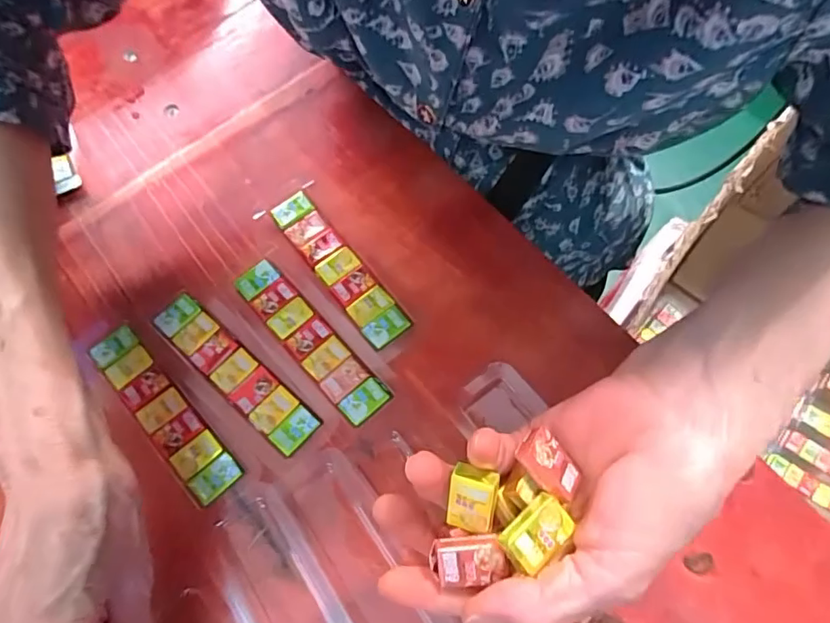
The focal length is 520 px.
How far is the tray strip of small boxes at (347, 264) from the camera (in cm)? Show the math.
Edge pixels: (282, 201), (396, 340)
Actual size: about 11.1 cm
Apparent size = sqrt((396 - 282)^2 + (340 - 201)^2) = 180 px
Distance from the camera = focal length * actual size / apparent size = 520 * 11.1 / 180 = 32.1 cm
